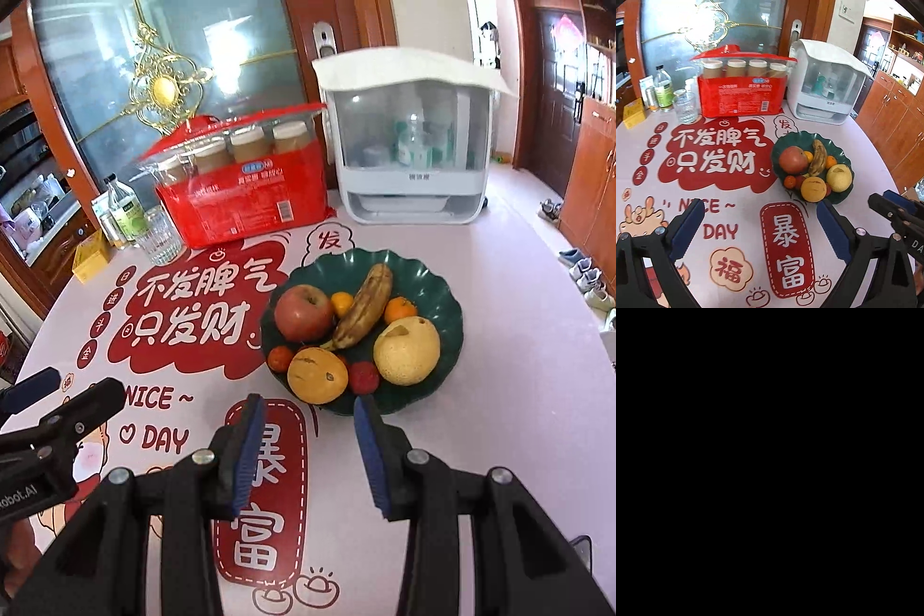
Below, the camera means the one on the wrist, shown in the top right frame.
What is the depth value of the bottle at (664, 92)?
41.0 cm

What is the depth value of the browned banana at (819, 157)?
35.0 cm

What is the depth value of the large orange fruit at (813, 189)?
26.7 cm

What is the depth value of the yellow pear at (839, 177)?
31.0 cm

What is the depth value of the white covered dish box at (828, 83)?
43.9 cm

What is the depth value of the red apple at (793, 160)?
32.6 cm

